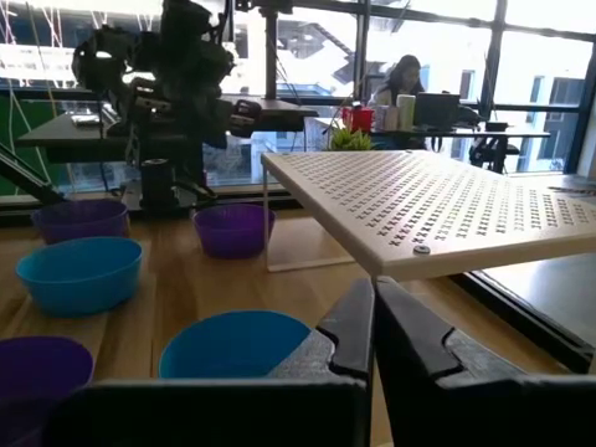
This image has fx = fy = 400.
- Is the blue bowl seen at (231, 345) farther from the camera than the spot at pixel (541, 26), or is it the other way around?
- The spot at pixel (541, 26), it's more distant.
- between the spot at pixel (540, 63) and the spot at pixel (284, 247) which is further from camera
- Looks like the spot at pixel (540, 63).
- Is the spot at pixel (188, 304) in excess of 70 cm from the lens? Return a boolean.
- False
- Between the spot at pixel (520, 62) and the blue bowl seen at (231, 345), what's the distance?
- ~450.0 cm
- How far is the spot at pixel (520, 62) from where the picture was taken?
- 382.1 cm, roughly.
